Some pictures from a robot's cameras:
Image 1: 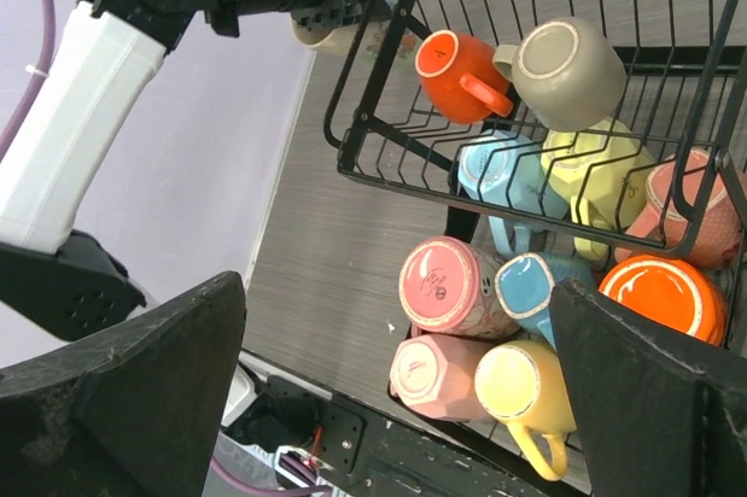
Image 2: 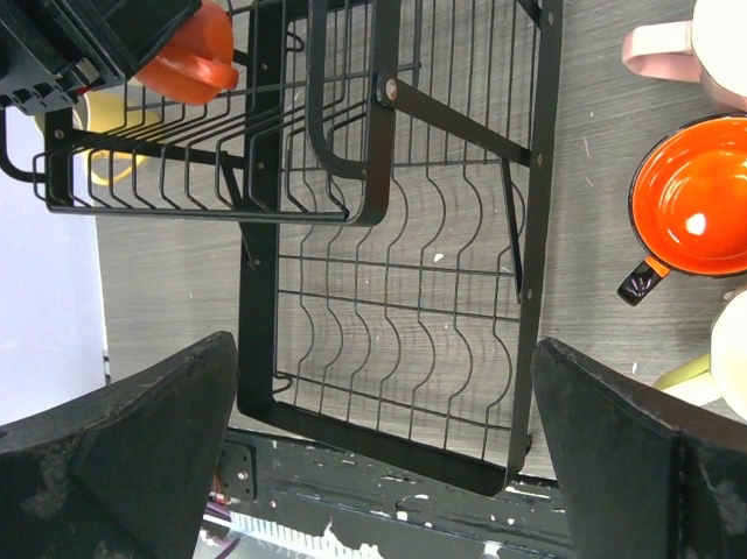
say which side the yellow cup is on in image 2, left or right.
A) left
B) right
A

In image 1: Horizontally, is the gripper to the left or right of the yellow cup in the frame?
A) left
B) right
A

